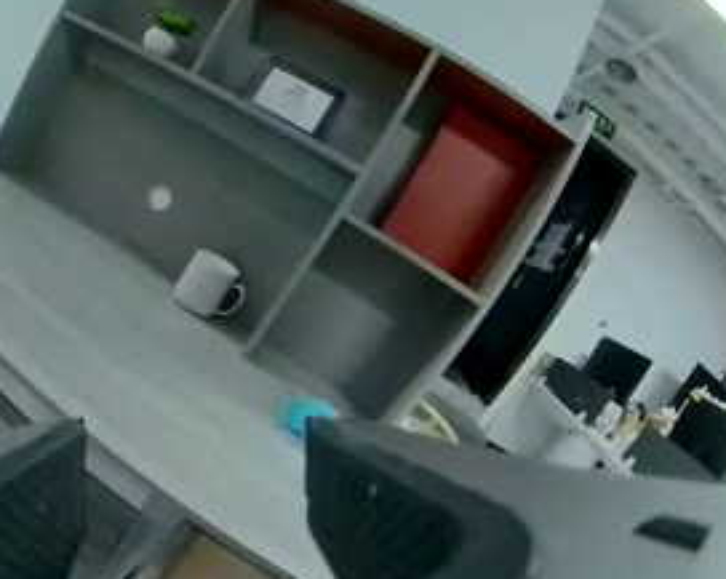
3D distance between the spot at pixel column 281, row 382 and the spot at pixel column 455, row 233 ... 37.9 cm
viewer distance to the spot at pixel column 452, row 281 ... 63.4 cm
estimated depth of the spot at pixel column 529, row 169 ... 70.4 cm
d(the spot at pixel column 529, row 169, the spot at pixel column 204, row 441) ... 65.4 cm
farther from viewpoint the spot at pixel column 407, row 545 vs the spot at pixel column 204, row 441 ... the spot at pixel column 204, row 441
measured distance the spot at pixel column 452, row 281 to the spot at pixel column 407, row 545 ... 57.7 cm
